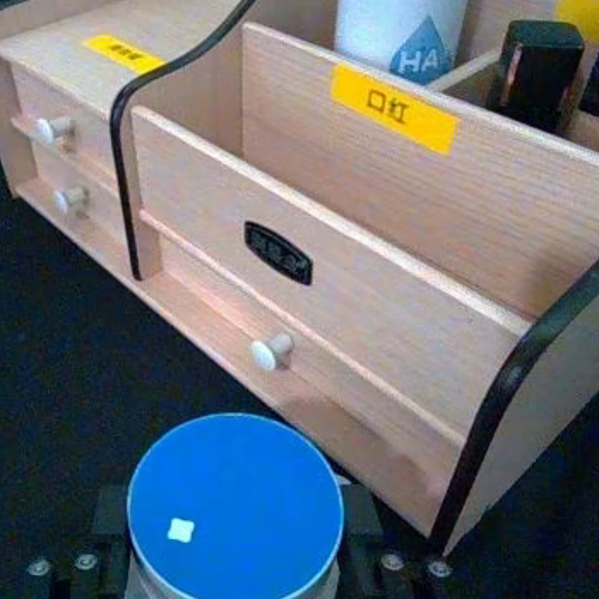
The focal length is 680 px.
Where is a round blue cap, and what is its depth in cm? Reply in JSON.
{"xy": [235, 504], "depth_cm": 14.6}
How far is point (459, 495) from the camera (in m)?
0.180
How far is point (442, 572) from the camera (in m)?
0.135
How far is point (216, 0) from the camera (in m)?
0.340
